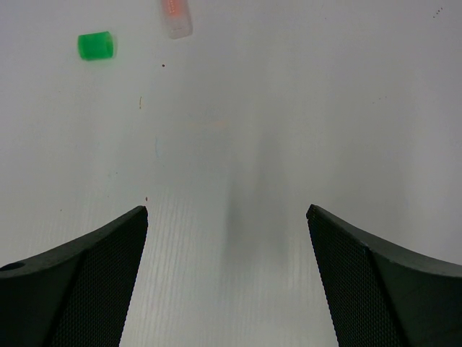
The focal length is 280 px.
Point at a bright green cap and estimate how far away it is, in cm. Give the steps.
Position in the image: (95, 46)
Edge pixels: (78, 49), (113, 44)
Apparent size = √((113 − 78)² + (49 − 44)²) = 35 px
Physical size ≈ 3.5 cm
Depth = focal length × physical size / apparent size = 280 × 3.5 / 35 = 28.0 cm
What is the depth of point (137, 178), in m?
0.271
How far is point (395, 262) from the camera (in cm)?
7.7
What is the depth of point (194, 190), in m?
0.266
